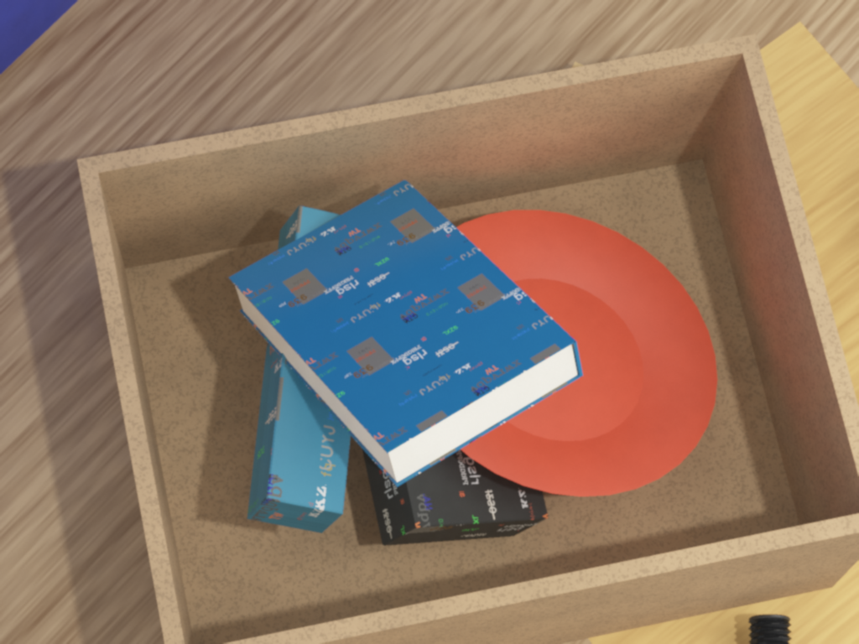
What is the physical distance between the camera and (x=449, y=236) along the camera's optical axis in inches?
53.86

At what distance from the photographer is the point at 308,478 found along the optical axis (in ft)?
4.386

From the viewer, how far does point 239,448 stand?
4.848ft

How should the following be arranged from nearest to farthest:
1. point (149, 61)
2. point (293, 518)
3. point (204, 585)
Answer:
point (293, 518)
point (204, 585)
point (149, 61)

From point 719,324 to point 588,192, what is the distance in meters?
0.121

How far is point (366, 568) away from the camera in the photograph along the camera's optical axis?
4.781ft

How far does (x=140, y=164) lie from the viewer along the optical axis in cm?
135.5

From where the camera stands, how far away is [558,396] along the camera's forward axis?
1440 millimetres

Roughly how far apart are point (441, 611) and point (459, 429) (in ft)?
0.323

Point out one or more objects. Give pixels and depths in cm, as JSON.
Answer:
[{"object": "book", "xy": [406, 330], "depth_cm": 131.9}]

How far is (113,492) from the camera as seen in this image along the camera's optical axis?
1.470 meters

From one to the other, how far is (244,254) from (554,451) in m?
0.249

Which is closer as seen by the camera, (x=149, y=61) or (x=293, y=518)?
(x=293, y=518)

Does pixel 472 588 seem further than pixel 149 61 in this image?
No

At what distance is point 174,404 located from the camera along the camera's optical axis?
58.47 inches

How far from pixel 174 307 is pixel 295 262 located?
0.512 ft

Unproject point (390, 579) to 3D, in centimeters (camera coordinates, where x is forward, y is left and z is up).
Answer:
(145.5, 2.4, -15.8)

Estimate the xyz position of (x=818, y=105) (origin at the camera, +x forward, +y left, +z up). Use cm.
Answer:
(156.4, -25.5, 14.2)
